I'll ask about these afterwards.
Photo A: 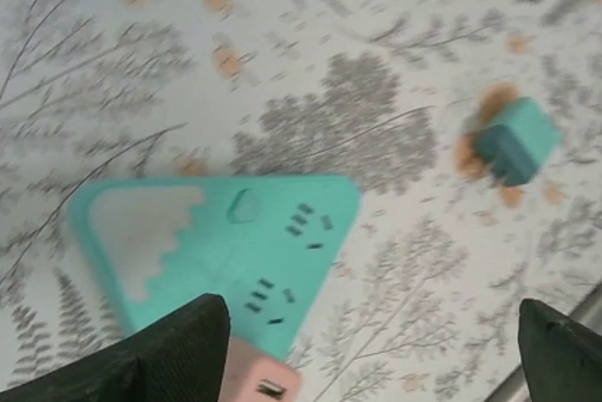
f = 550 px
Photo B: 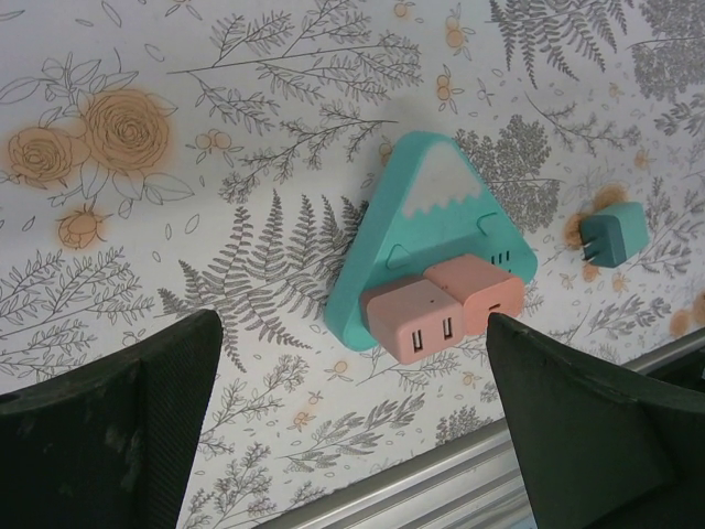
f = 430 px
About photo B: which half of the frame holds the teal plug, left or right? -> right
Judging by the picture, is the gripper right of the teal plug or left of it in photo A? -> left
